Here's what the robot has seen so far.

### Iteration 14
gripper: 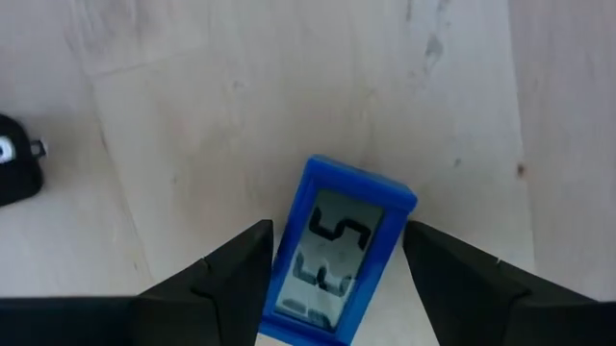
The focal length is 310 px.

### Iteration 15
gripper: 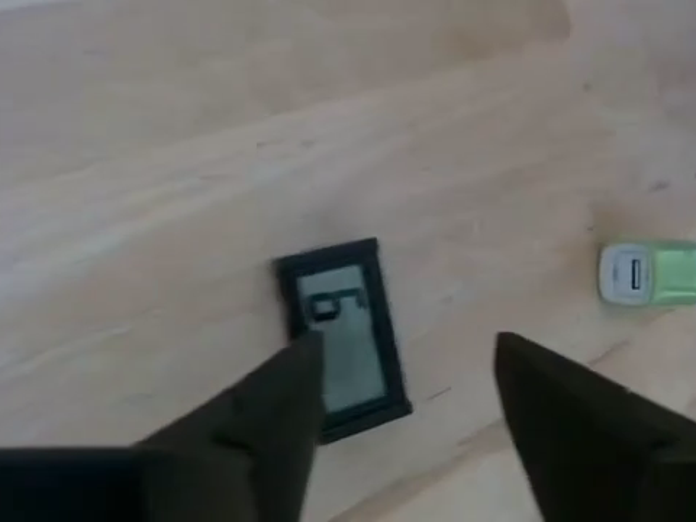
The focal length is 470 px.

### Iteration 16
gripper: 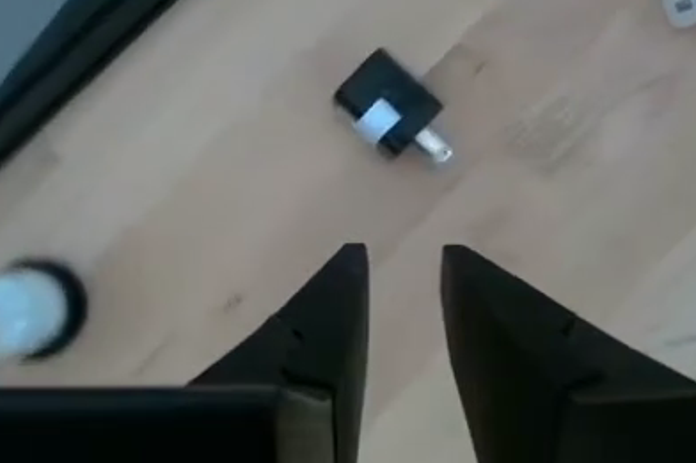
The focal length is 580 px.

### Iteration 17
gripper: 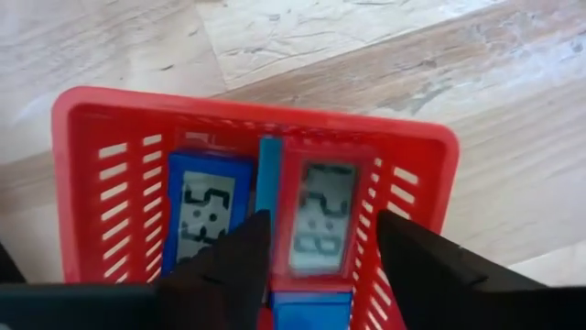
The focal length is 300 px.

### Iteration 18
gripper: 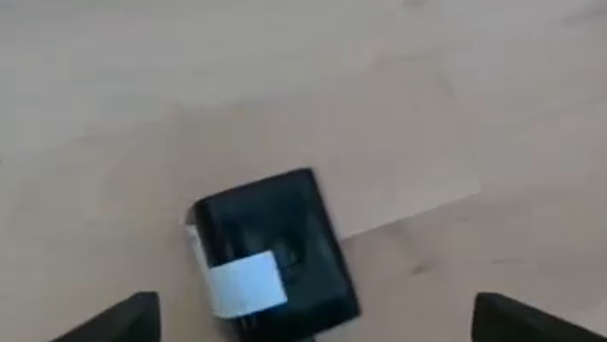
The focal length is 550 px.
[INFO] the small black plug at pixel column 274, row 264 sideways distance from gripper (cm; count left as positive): +0.8
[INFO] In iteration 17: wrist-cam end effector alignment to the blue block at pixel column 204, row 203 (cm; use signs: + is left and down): +4.8, +0.0
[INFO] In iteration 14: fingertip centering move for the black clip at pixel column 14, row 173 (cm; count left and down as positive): +10.6, -2.2
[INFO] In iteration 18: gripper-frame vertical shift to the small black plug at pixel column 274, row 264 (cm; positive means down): -0.2
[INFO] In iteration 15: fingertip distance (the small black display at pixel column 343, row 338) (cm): 4.3
